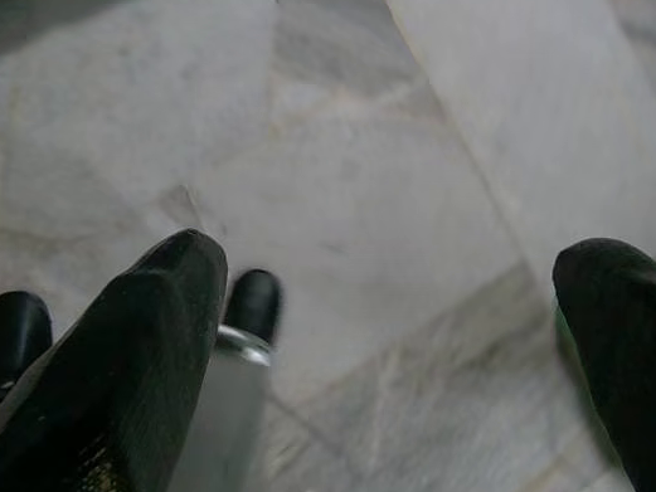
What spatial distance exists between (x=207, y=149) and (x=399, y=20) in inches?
12.20

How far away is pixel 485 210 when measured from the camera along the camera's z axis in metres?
0.697

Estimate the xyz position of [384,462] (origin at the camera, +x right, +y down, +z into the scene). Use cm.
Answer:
(7.6, 28.6, 69.1)

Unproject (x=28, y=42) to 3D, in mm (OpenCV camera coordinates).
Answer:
(-359, -245, 617)

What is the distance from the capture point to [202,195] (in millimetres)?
646

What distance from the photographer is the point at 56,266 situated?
0.628 metres

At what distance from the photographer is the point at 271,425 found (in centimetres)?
67.0

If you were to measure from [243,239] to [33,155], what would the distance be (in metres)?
0.266

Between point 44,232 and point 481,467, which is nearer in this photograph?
point 44,232

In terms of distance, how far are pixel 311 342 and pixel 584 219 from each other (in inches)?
16.67

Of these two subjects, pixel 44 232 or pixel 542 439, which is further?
pixel 542 439

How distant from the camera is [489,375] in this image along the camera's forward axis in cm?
70.6

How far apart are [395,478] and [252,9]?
2.112 ft

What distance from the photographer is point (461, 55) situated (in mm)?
688

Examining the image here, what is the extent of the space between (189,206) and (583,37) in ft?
1.988

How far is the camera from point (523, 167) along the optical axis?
70.3cm

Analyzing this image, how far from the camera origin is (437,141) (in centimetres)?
68.5

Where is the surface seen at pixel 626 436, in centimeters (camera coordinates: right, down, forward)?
(4.5, 2.9, 7.7)

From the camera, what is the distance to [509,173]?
0.701 metres

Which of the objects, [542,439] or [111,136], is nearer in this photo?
[111,136]

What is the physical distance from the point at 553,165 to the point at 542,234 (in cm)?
10.0
